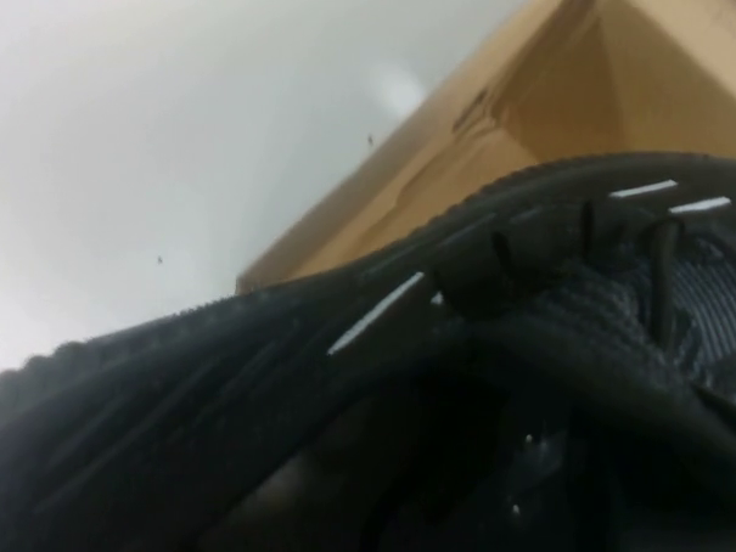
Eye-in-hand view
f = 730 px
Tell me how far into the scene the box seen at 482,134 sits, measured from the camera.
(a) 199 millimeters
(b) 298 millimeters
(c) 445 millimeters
c
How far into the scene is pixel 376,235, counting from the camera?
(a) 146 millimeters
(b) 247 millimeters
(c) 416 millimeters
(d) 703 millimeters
c
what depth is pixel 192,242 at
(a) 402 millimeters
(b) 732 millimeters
a
